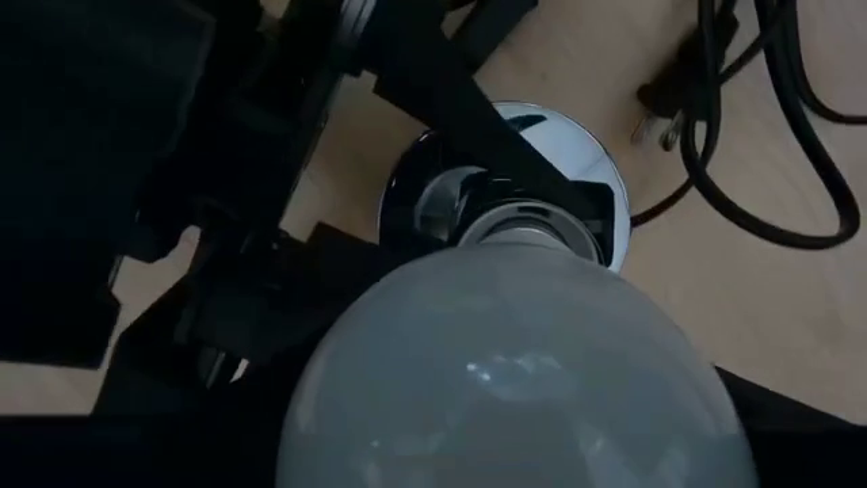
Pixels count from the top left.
end effector tip to the round silver socket near (571,149) distance = 9cm.
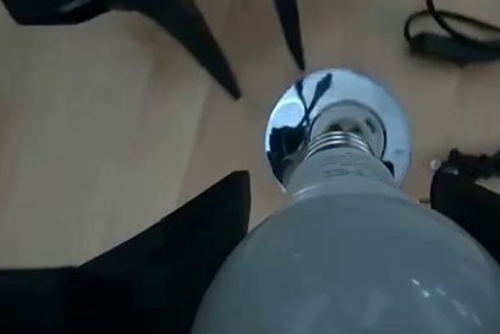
end effector tip to the white lightbulb near (357,252) distance = 5cm.
